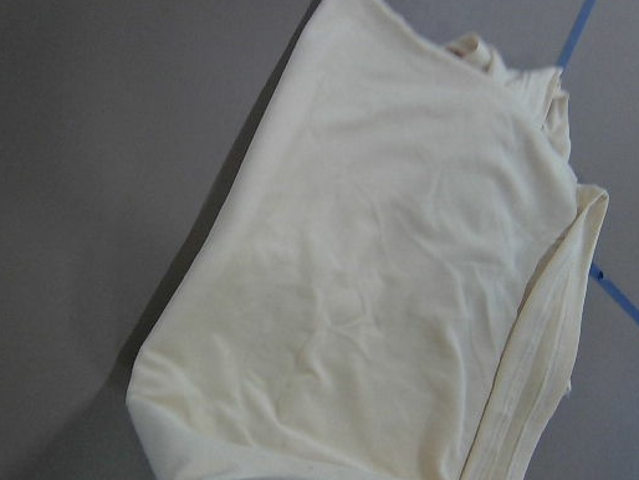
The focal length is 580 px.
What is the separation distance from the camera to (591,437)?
46.4 centimetres

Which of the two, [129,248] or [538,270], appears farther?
[538,270]

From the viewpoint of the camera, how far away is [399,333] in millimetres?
363

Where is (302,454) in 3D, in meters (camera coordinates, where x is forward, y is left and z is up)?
(0.311, 0.009, -0.116)

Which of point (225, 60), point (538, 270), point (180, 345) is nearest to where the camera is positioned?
point (180, 345)

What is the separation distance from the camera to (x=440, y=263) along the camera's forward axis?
381mm

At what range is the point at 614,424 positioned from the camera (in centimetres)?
48.1

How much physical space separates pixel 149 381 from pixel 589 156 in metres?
0.380

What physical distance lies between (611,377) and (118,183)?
0.414m

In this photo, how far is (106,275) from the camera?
0.907ft

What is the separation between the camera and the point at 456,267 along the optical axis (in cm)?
38.7

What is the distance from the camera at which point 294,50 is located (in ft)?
1.068

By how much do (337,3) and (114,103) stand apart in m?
0.143

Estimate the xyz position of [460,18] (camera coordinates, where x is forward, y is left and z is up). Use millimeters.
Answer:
(398, -96, 151)

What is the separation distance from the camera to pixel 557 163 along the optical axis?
423mm

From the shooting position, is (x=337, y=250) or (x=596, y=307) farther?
(x=596, y=307)

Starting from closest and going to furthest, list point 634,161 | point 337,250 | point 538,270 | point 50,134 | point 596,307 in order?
point 50,134 → point 337,250 → point 538,270 → point 596,307 → point 634,161

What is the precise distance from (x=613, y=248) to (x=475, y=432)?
8.11 inches

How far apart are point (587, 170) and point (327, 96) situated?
24.6 cm

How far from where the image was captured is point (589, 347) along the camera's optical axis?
1.528ft

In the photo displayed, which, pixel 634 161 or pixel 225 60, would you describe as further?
pixel 634 161

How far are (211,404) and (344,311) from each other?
9.6cm

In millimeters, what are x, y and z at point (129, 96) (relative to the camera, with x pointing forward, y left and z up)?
(282, 94, 71)
